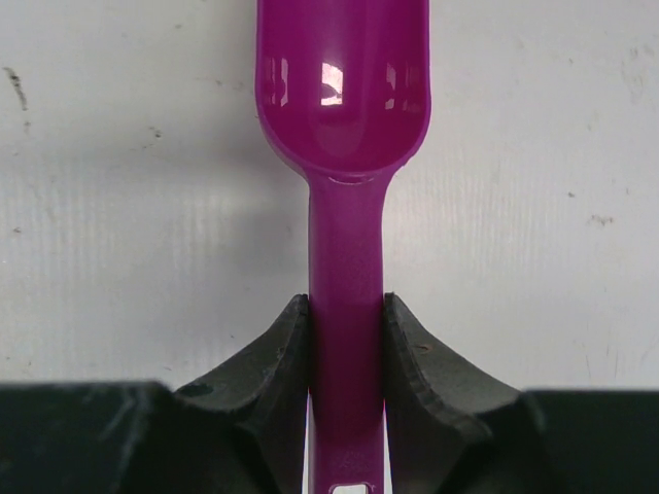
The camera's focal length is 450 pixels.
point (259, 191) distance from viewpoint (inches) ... 8.3
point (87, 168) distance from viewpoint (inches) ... 7.8
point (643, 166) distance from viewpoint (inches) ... 9.5
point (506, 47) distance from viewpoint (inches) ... 8.7
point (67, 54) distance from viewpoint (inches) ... 7.6
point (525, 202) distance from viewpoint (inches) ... 9.1
